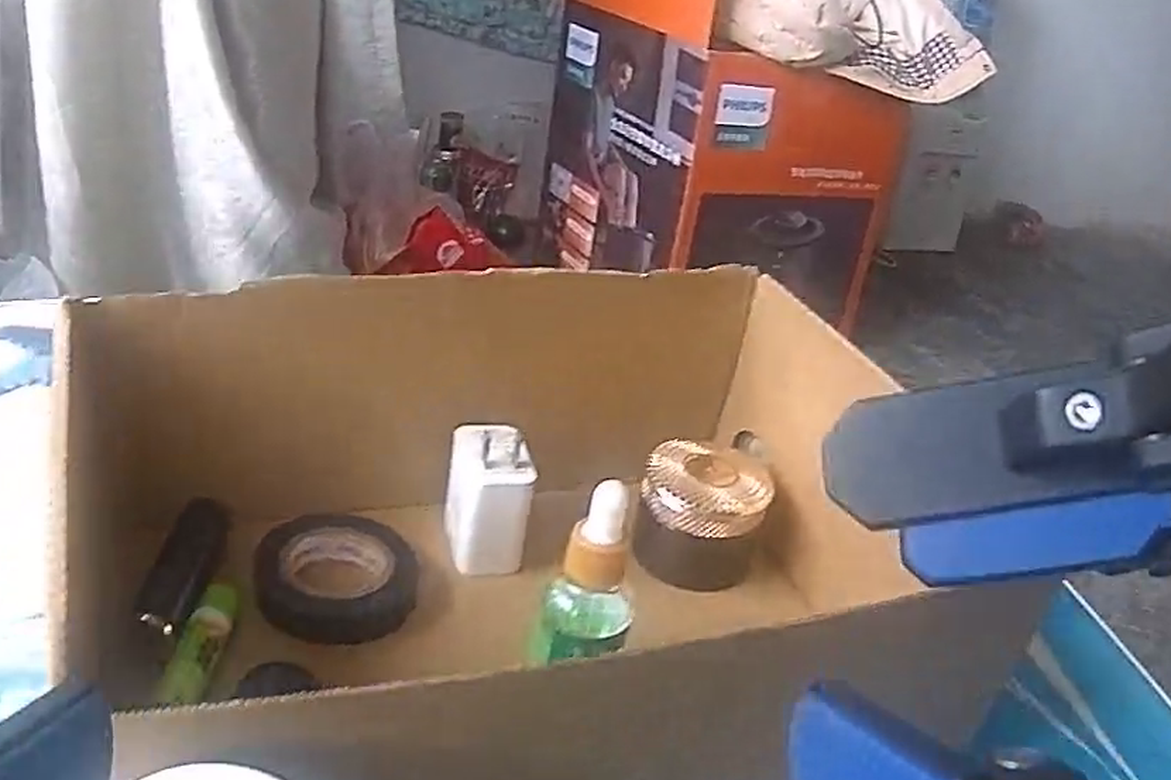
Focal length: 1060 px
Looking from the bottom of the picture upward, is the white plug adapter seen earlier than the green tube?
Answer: No
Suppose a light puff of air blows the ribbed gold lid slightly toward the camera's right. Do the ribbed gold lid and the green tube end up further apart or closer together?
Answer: Further apart
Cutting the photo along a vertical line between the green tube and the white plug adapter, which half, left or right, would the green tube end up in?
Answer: Left
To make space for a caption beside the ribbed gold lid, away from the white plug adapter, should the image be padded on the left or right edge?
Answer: Right
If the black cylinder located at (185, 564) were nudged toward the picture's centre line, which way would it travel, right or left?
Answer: Right
